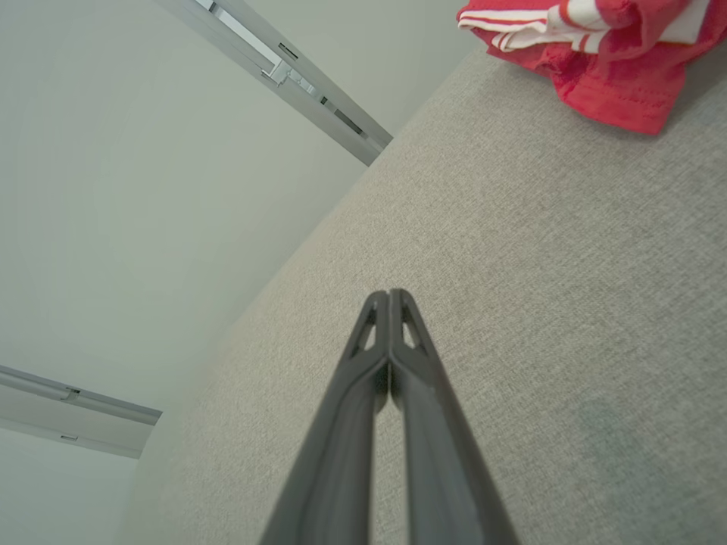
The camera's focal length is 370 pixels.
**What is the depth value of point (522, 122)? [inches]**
About 9.4 inches

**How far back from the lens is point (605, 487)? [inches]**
About 5.0 inches

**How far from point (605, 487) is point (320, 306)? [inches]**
About 9.6 inches

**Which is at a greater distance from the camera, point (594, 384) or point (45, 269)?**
Point (45, 269)

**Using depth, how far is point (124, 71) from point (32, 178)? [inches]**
About 11.1 inches

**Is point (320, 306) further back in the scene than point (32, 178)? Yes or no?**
No

